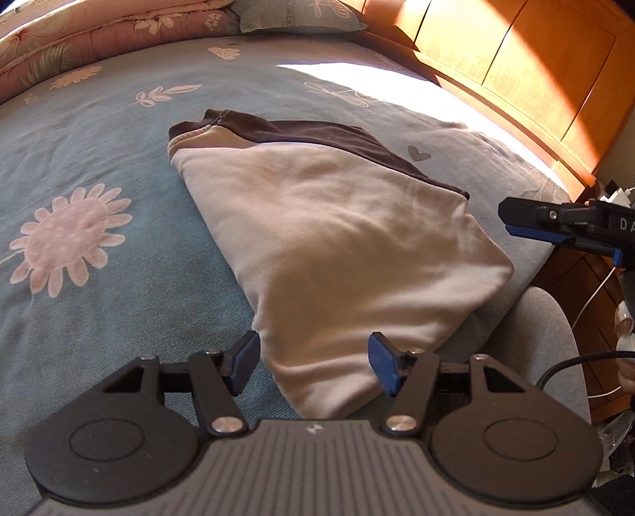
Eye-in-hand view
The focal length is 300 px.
Q: Please compute the straight-line distance between the surface at (241, 316) and the surface at (349, 142).
a. 114 mm b. 398 mm c. 213 mm
A: c
Q: What's the depth of the surface at (191, 295) in this frame?
a. 97 mm b. 196 mm
A: b
Q: Give me the range from the camera to the surface at (362, 214).
a. 225 mm b. 106 mm
A: a
Q: distance from camera to the surface at (466, 55)?
a. 569 mm b. 894 mm c. 1405 mm
A: a
